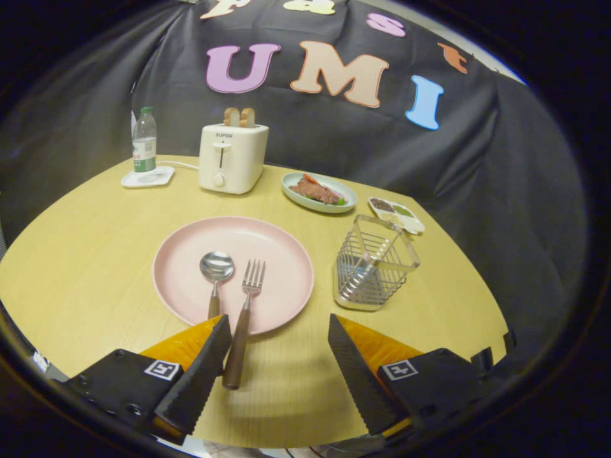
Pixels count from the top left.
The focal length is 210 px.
(1) Camera distance of pixel column 304, row 125? [centimeters]
Solution: 72.0 centimeters
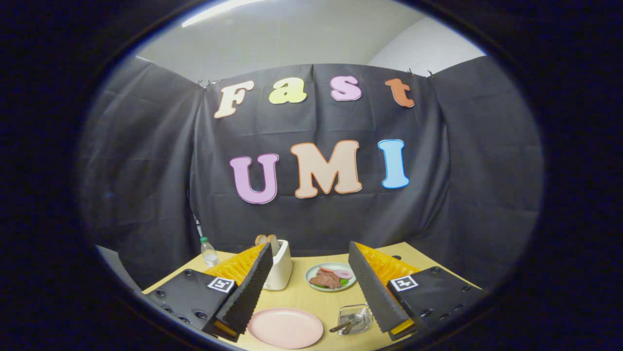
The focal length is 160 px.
(2) Camera distance of pixel column 372, row 232? [centimeters]
Solution: 82.7 centimeters
